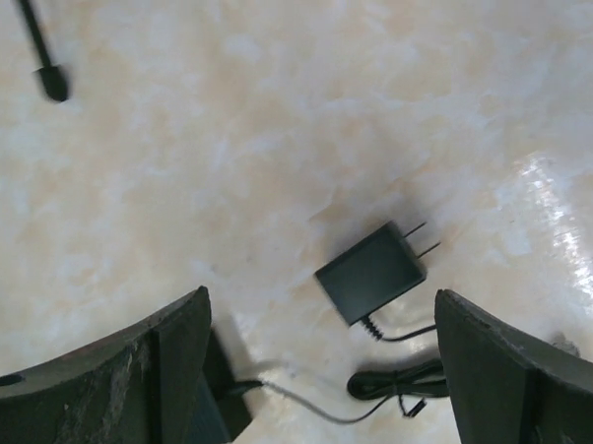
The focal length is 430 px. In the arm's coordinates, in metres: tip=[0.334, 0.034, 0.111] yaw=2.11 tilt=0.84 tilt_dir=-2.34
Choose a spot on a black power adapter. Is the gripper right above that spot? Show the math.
Black power adapter: pixel (377, 270)
Going straight down, the gripper lands at: (364, 270)
Gap right in the image ≈ 0.006 m
Gap up in the image ≈ 0.000 m
Image right, in the arm's axes = (cos(yaw), sin(yaw)) = (cos(2.11), sin(2.11)) = (-0.513, 0.858)
Image up, in the arm's axes = (-sin(yaw), cos(yaw)) = (-0.858, -0.513)
Move = gap right × image right + gap up × image up = 0.006 × (-0.513, 0.858) + 0.000 × (-0.858, -0.513) = (-0.003, 0.005) m
Goal = tip + move = (0.334, 0.034) + (-0.003, 0.005) = (0.331, 0.039) m
Distance to move = √((-0.003)² + 0.005²) = 0.006 m
Lined up (within 0.02 m)? 0.006 < 0.02, so yes
